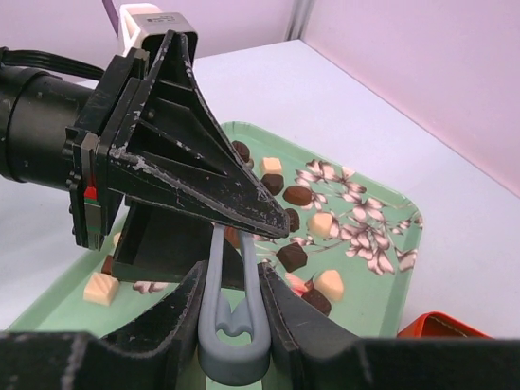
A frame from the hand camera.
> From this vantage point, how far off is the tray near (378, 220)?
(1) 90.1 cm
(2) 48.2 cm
2
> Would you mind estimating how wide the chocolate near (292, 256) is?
2.8 cm.
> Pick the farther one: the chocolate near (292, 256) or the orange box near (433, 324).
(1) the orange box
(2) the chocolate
2
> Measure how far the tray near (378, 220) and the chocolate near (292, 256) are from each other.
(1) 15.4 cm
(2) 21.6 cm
1
